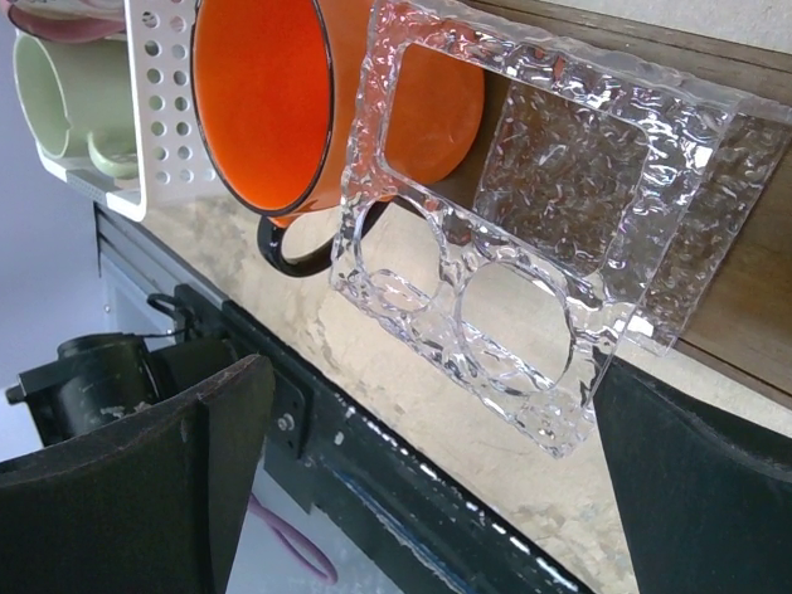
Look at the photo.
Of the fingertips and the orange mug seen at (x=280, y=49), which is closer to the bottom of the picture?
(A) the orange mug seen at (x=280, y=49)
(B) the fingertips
B
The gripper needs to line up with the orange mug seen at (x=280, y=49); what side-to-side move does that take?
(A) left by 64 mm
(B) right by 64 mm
A
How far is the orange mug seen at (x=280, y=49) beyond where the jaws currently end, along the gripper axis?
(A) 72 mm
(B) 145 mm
B
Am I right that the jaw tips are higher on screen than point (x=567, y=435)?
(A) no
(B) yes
B
